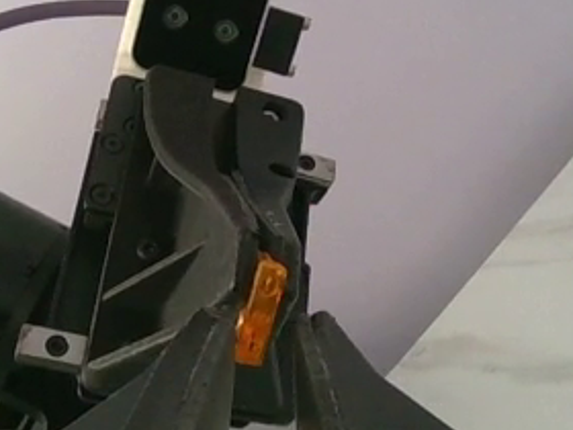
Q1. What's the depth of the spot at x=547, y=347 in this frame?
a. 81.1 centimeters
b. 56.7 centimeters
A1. b.

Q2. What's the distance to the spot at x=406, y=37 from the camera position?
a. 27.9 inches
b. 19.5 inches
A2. a.

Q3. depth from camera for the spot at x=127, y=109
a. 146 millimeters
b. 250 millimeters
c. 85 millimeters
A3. b.

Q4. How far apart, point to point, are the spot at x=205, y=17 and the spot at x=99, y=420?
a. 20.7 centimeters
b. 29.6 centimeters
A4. a.

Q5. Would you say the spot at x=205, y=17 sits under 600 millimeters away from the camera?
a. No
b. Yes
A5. b.

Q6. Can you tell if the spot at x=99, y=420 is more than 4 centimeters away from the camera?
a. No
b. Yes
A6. b.

